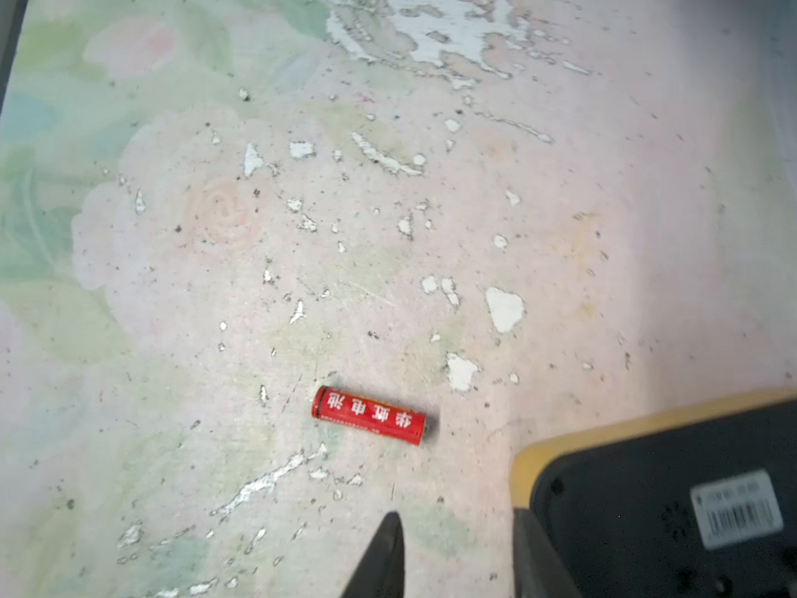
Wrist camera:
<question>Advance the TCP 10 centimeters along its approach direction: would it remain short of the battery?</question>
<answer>nope</answer>
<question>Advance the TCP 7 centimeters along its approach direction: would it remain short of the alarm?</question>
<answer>nope</answer>
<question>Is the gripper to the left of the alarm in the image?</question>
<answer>yep</answer>
